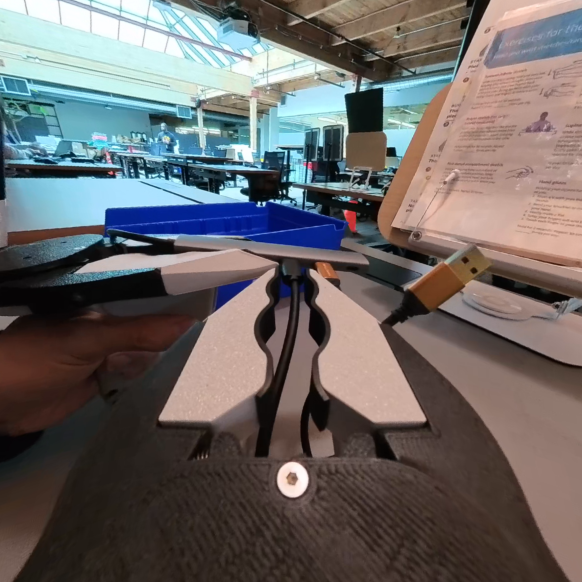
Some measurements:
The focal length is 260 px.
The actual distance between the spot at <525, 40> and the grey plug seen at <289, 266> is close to 42.5 centimeters.
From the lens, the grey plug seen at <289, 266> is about 15.4 centimeters away.
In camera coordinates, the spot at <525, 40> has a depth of 31.5 centimeters.
